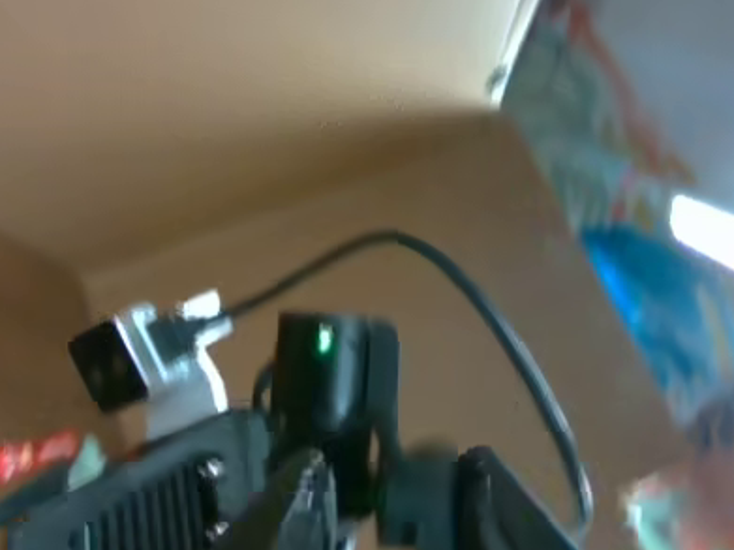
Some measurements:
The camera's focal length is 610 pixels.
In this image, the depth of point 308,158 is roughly 92.2 centimeters.
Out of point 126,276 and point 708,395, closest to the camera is point 126,276.
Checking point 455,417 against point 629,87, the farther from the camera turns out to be point 629,87.
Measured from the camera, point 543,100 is 274.4 centimeters away.
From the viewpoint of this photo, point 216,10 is 58.6 centimeters away.
